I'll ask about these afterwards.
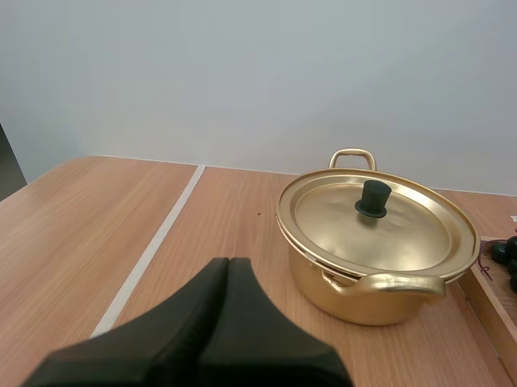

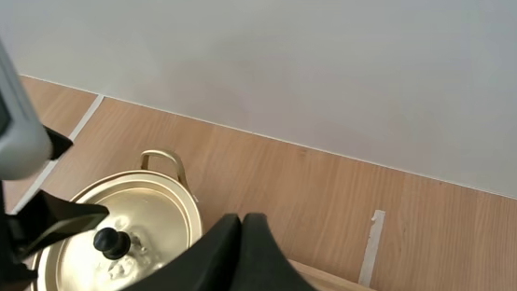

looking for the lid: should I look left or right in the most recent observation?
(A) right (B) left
(B) left
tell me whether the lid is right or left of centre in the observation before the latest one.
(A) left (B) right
(B) right
